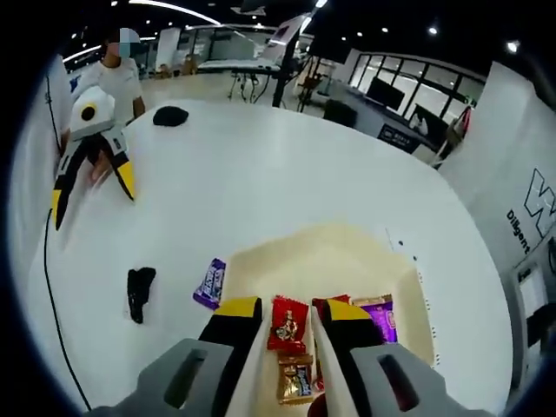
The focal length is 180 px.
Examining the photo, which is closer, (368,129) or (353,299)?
(353,299)

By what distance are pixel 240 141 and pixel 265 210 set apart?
177 millimetres

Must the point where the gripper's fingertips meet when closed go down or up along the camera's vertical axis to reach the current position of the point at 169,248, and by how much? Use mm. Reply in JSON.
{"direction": "up", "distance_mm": 24}

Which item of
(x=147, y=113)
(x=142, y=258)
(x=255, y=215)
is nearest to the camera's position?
(x=142, y=258)

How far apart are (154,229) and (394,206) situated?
14.79 inches

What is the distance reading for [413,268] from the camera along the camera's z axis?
0.563ft

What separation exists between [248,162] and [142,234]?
0.608 ft

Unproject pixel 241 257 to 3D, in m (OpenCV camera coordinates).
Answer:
(-0.037, 0.031, 0.135)

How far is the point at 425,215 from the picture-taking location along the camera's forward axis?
0.327 m

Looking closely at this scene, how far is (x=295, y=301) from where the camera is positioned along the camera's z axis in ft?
0.439

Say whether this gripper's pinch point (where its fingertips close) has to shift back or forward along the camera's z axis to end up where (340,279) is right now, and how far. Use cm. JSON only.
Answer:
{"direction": "forward", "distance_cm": 4.6}

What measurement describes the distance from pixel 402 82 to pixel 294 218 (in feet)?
16.382

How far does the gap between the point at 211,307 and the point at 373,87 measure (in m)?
2.953

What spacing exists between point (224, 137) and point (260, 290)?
0.286 meters

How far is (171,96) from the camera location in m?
2.382

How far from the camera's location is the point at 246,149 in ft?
0.974

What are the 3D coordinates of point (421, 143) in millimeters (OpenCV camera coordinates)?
(1562, -866, 1620)

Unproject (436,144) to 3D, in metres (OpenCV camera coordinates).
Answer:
(1.935, -0.954, 1.690)

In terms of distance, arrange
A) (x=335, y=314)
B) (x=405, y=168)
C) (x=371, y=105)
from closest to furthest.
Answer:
(x=335, y=314) < (x=405, y=168) < (x=371, y=105)

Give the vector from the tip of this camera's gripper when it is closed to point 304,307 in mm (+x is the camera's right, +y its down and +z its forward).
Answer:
(1, 17, 5)

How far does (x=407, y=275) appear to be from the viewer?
17.3 centimetres

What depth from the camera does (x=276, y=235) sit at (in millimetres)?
198

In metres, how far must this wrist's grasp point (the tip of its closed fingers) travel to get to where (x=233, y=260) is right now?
0.058

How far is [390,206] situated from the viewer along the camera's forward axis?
30.1 centimetres

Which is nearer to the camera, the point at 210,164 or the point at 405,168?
the point at 210,164

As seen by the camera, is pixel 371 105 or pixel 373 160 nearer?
pixel 373 160

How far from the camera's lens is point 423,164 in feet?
2.069
